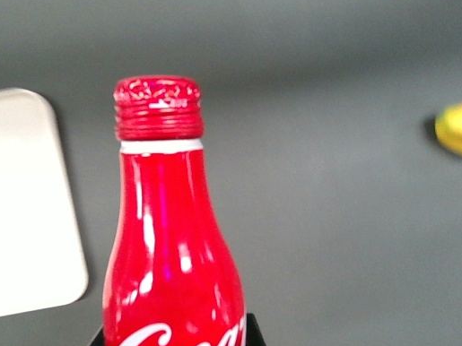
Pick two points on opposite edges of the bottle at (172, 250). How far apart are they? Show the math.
Physical span ~ 3.6 cm
Edge pixels: (112, 250), (228, 250)
Span in the image = 228 - 112 = 116 px
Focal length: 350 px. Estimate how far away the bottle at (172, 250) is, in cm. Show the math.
Distance from the camera = focal length * physical span / span in the image = 350 * 3.6 / 116 = 10.9 cm
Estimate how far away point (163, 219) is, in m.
0.10
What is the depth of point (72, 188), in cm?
42.5
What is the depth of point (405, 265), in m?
0.46
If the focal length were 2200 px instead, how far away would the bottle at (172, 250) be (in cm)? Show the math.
Distance from the camera = focal length * physical span / span in the image = 2200 * 3.6 / 116 = 68.3 cm
